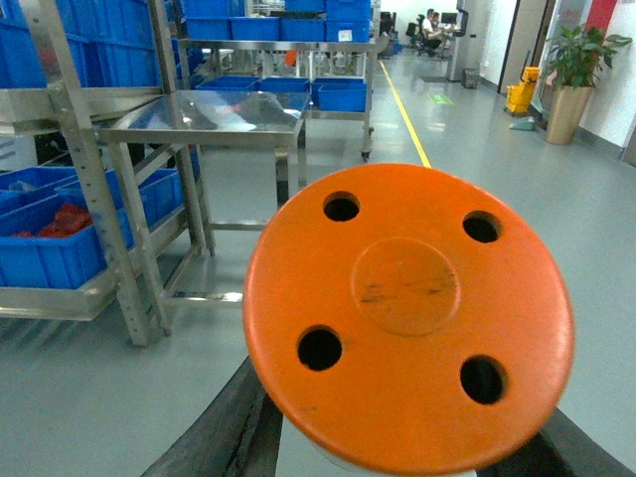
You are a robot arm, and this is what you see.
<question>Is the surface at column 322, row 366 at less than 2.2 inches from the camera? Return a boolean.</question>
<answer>false</answer>
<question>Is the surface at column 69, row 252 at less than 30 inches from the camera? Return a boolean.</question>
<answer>false</answer>
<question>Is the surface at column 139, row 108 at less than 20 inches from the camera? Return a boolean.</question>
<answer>false</answer>
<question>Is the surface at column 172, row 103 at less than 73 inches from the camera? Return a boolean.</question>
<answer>true</answer>
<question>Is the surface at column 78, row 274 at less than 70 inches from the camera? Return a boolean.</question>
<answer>true</answer>
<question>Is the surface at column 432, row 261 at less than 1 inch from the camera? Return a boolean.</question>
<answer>false</answer>
